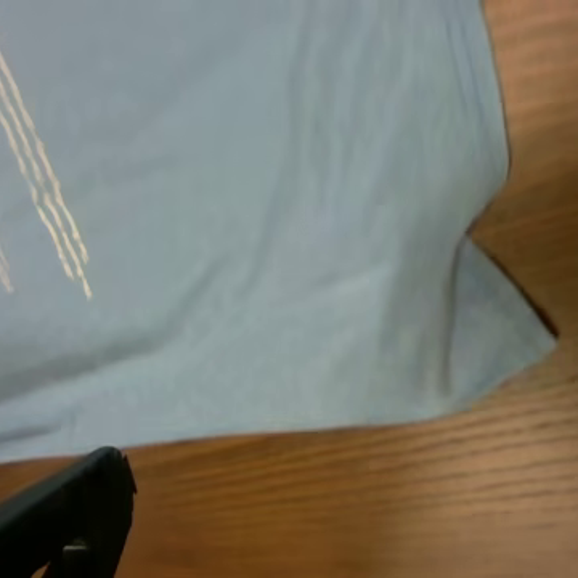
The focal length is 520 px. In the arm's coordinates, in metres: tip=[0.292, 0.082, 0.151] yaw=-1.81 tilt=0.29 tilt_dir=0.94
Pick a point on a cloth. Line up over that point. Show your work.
Cloth: pixel (179, 182)
Spot straight below the gripper: (458, 257)
Gap right in the image ≈ -0.147 m
Gap up in the image ≈ 0.030 m
Image right, in the arm's axes = (cos(yaw), sin(yaw)) = (cos(-1.81), sin(-1.81)) = (-0.237, -0.972)
Image up, in the arm's axes = (-sin(yaw), cos(yaw)) = (0.972, -0.237)
Move = gap right × image right + gap up × image up = -0.147 × (-0.237, -0.972) + 0.030 × (0.972, -0.237) = (0.064, 0.136) m
Target = tip + move = (0.292, 0.082) + (0.064, 0.136) = (0.356, 0.218) m
Distance to move = √(0.064² + 0.136²) = 0.150 m
Lined up before the move (within 0.02 m)? 0.150 ≥ 0.02, so no
